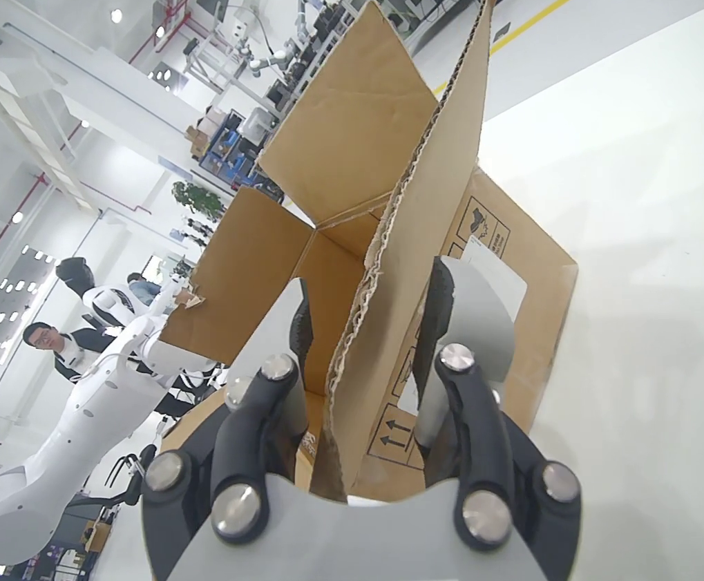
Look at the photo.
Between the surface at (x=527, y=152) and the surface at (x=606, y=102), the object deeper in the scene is the surface at (x=527, y=152).
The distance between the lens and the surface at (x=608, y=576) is 7.2 inches.
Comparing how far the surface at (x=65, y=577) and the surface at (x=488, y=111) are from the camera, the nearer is the surface at (x=488, y=111).
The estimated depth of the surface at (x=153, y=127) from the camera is 213.1 inches.
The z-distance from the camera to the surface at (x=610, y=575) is 7.2 inches.
